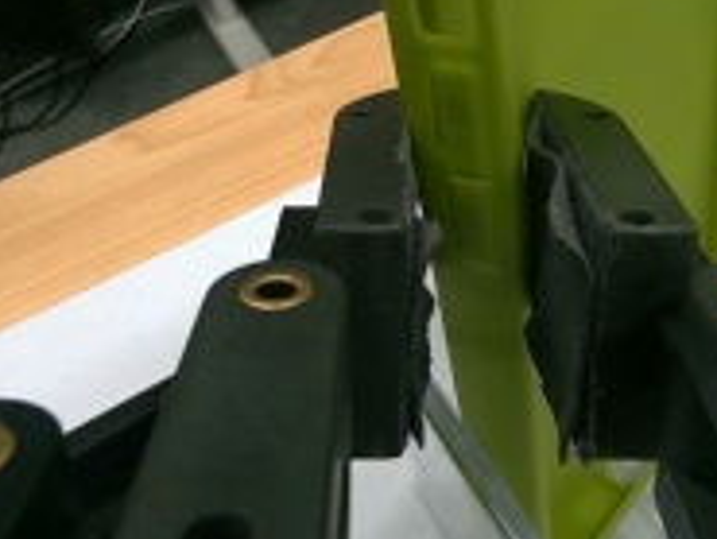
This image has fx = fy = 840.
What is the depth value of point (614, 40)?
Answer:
Around 0.137 metres.
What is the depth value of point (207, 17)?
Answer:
Around 1.589 metres.
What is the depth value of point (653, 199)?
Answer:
Around 0.084 metres.
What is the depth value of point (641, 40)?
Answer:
Around 0.146 metres.
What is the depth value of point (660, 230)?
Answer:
Around 0.079 metres.
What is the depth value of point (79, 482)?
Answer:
Around 0.070 metres.
